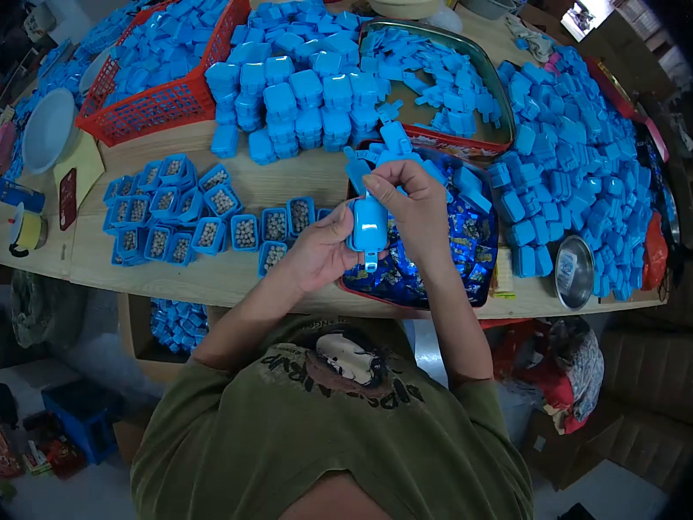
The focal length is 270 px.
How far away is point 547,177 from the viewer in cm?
45.6

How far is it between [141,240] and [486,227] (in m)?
0.603

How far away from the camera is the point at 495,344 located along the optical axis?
1085 mm

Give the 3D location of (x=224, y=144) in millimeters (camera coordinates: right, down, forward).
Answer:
(-216, -209, 407)

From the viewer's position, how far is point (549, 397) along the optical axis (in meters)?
0.630

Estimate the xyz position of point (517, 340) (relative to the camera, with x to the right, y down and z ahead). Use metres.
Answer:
(0.795, 0.360, 1.002)

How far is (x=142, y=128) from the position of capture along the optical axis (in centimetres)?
41.6

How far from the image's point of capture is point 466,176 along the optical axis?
41.6 centimetres

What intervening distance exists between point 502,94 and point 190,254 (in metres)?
0.721

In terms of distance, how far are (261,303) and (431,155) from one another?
0.373 metres

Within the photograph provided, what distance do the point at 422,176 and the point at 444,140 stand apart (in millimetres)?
257

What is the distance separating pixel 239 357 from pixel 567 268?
689mm

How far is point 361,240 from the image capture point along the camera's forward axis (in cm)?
29.0

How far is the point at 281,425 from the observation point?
18.9cm

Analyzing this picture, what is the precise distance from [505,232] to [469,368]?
0.294 metres

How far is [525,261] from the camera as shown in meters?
0.424

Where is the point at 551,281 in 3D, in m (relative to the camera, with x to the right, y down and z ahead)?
(0.450, 0.043, 0.452)

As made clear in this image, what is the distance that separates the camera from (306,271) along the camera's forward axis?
0.995 ft
